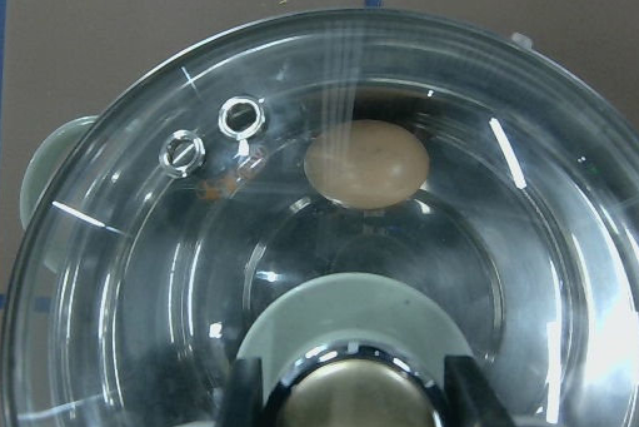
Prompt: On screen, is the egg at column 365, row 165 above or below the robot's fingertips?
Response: above

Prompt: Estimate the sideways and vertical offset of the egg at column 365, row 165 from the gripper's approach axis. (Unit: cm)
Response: 1.5 cm to the right / 5.4 cm up

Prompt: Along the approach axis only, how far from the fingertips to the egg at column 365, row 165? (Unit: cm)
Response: 12.6 cm

